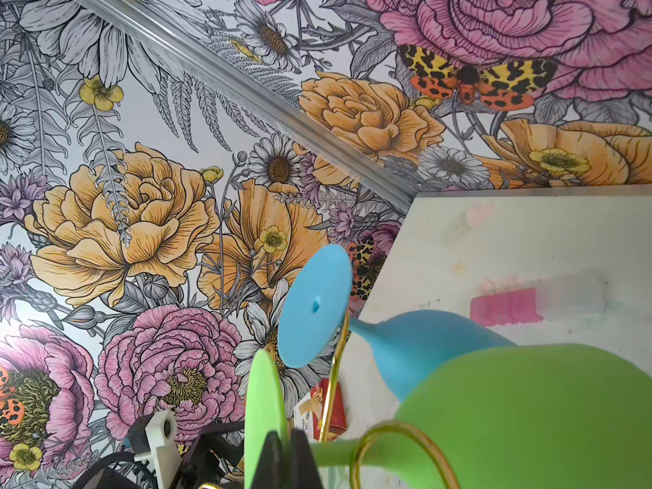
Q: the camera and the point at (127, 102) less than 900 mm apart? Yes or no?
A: Yes.
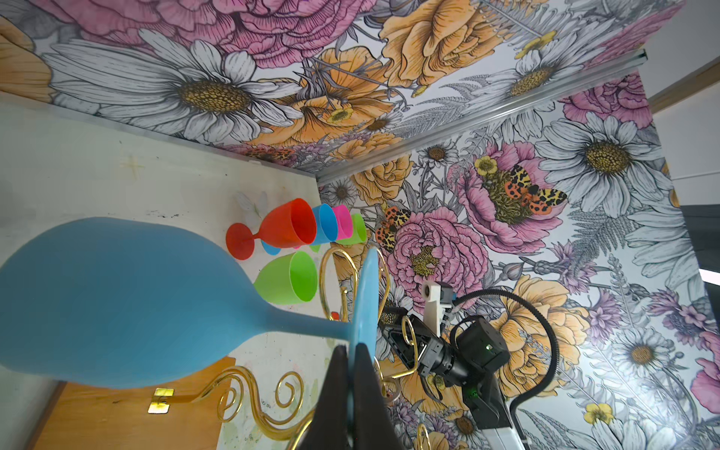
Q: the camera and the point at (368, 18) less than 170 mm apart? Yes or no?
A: No.
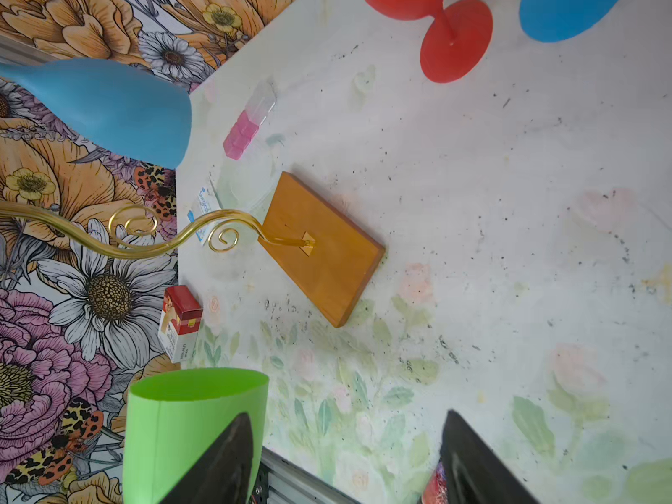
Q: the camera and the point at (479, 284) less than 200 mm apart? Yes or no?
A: No.
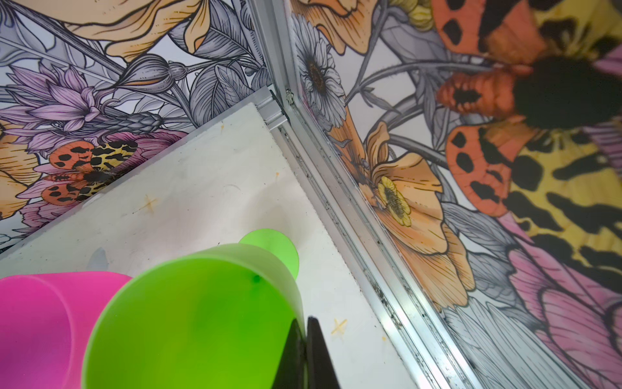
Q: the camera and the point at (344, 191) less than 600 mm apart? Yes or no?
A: Yes.
